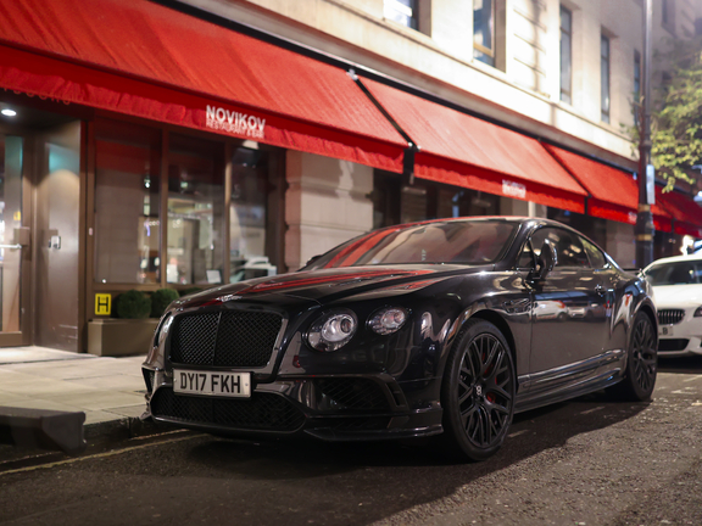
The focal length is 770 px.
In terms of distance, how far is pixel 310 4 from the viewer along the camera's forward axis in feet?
36.8

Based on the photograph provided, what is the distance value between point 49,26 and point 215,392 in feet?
15.4

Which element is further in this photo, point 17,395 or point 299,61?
point 299,61

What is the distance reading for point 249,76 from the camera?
910 cm

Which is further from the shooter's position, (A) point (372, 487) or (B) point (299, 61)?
(B) point (299, 61)

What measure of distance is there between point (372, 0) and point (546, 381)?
915 cm

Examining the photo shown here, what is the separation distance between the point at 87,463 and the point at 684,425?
390 centimetres

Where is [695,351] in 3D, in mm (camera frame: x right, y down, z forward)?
(3849, 988, 8676)

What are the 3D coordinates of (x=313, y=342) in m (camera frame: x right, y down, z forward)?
(-0.18, 0.39, 3.81)

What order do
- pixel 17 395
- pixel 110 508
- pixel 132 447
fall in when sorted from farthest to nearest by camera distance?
pixel 17 395 > pixel 132 447 > pixel 110 508

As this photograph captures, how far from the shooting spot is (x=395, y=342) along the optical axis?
12.5 ft

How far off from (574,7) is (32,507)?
62.5 ft

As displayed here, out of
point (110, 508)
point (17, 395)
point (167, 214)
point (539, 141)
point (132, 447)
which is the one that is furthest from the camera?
point (539, 141)

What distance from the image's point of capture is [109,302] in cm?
935

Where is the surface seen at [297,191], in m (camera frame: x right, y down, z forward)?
(-0.78, -1.05, 11.46)

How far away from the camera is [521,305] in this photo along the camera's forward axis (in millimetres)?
4695

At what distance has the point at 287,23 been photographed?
429 inches

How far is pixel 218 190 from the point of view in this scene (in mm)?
10729

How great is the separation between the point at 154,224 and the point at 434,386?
683cm

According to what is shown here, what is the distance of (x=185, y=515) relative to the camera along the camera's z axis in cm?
333

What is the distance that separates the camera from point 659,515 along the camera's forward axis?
3.28m

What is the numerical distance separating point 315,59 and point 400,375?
322 inches

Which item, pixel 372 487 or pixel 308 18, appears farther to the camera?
pixel 308 18
